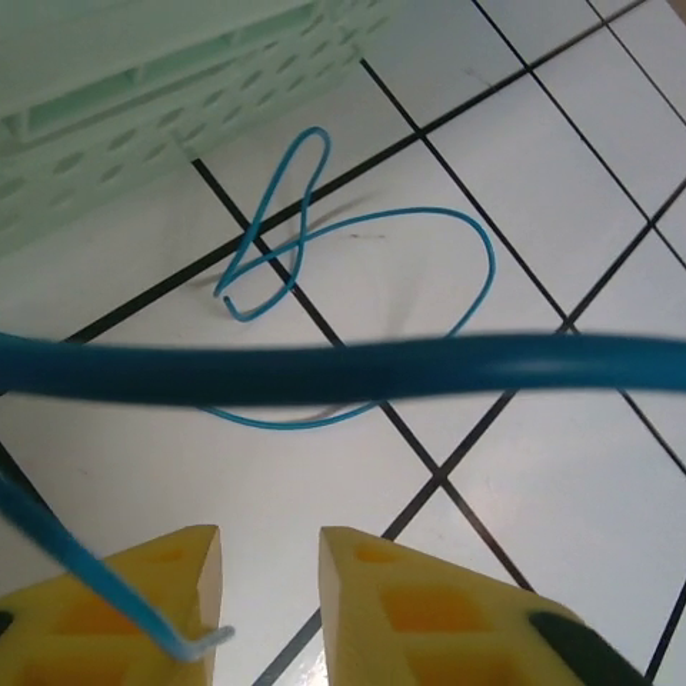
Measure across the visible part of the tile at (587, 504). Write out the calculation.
True size ~ 9.3 cm
Edges: (510, 407), (669, 608)
Size in the image = sqrt((669 - 510)**2 + (608 - 407)**2) = 256 px
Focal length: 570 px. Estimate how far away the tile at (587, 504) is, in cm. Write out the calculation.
Distance from the camera = focal length * true size / size in the image = 570 * 9.3 / 256 = 20.7 cm
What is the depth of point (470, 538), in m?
0.18
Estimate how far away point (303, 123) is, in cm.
21.0
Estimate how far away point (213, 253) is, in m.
0.18
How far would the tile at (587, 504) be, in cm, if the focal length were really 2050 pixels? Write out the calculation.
Distance from the camera = focal length * true size / size in the image = 2050 * 9.3 / 256 = 74.5 cm
